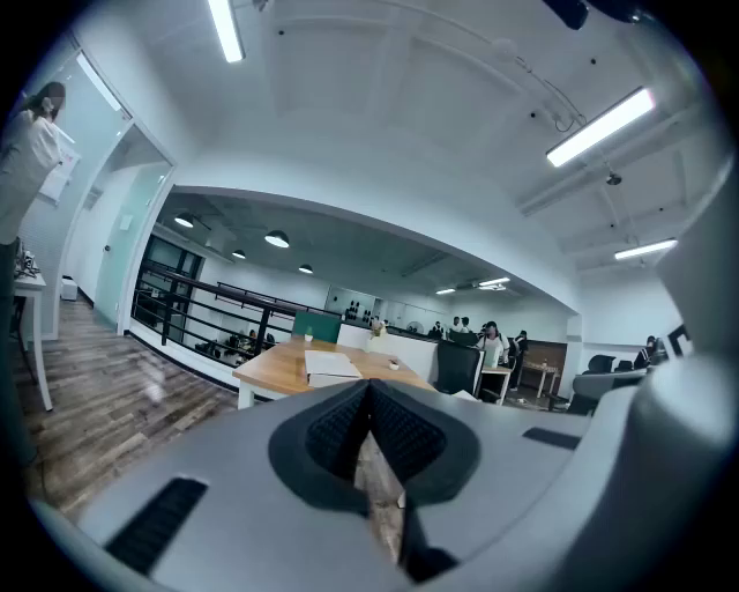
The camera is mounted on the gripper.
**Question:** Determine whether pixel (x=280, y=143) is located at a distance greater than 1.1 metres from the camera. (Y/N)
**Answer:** Y

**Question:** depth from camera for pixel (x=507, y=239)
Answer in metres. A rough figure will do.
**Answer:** 2.2

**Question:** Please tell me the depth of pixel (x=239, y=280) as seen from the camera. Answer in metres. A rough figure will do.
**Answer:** 5.7

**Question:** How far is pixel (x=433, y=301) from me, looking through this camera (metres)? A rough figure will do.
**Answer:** 6.6

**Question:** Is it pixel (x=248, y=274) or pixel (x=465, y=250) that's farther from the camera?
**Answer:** pixel (x=248, y=274)

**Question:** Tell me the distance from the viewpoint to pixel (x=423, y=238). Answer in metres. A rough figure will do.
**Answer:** 2.0

